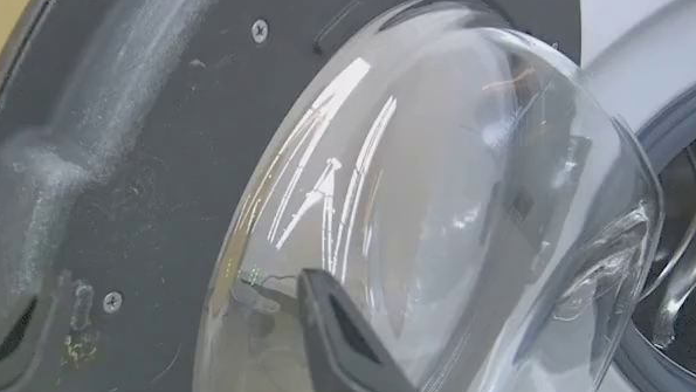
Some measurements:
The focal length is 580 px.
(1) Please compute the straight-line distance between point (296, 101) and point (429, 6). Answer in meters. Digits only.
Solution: 0.085
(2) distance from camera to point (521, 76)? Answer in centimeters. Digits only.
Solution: 28.3
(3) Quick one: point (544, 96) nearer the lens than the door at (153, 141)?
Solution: no
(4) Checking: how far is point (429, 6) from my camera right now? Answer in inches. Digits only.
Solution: 10.6
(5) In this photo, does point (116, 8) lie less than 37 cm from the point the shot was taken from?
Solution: yes
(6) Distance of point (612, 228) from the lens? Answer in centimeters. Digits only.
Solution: 32.9
